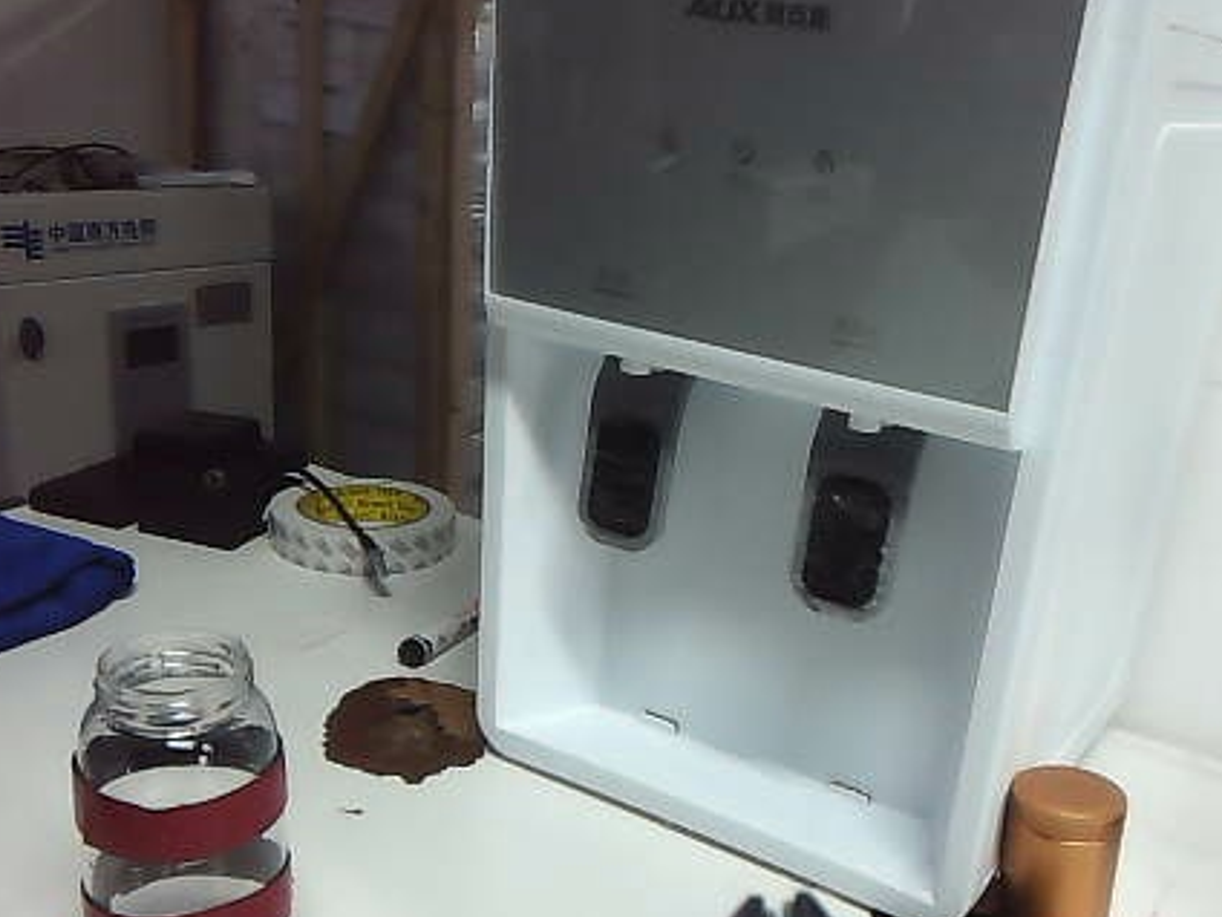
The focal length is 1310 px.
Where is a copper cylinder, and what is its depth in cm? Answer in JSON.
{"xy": [1062, 846], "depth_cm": 51.8}
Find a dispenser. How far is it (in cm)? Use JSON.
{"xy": [868, 183], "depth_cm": 43.7}
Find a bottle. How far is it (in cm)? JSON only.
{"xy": [177, 774], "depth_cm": 40.3}
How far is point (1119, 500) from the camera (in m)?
0.558
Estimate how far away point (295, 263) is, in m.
2.477
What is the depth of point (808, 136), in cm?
44.2
